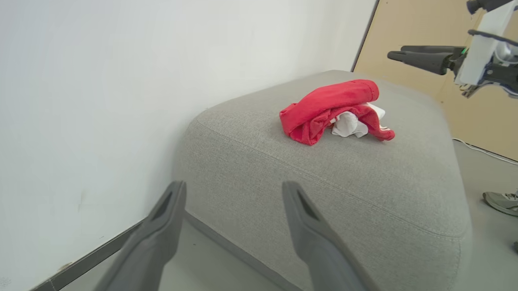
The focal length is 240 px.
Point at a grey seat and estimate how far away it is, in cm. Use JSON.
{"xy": [319, 180], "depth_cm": 38.1}
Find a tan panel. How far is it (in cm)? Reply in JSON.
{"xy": [419, 22], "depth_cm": 140.9}
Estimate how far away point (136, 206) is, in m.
0.576
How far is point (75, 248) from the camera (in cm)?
48.1
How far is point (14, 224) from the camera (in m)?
0.365
